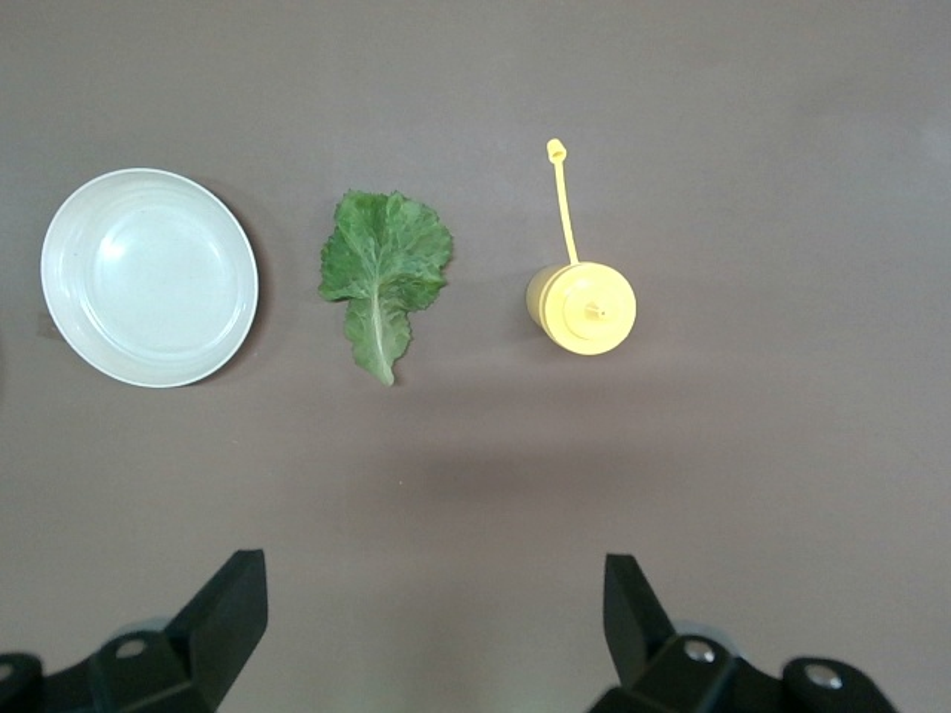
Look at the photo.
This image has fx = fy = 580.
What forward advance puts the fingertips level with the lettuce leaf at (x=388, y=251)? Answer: Depth-wise, along the approach, the lettuce leaf at (x=388, y=251) lies in front of the fingers by 38.0 cm.
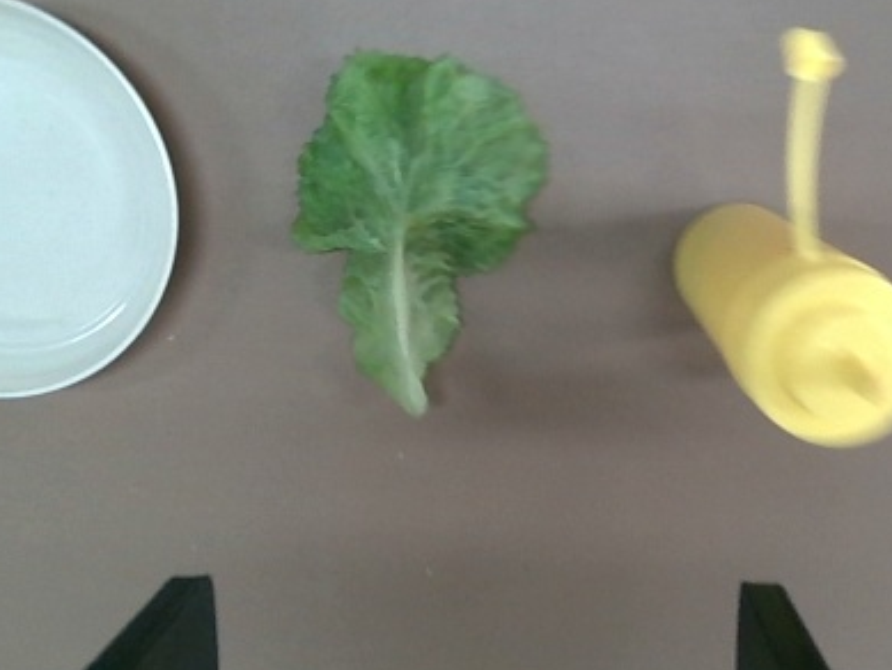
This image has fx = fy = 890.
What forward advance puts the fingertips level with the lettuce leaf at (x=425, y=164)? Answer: Depth-wise, along the approach, the lettuce leaf at (x=425, y=164) lies in front of the fingers by 28.1 cm.
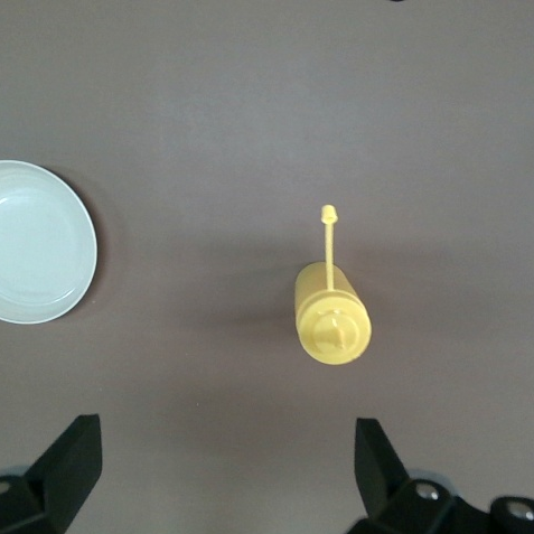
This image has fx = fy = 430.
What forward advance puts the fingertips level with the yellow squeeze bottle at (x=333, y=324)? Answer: Depth-wise, along the approach, the yellow squeeze bottle at (x=333, y=324) lies in front of the fingers by 20.0 cm.
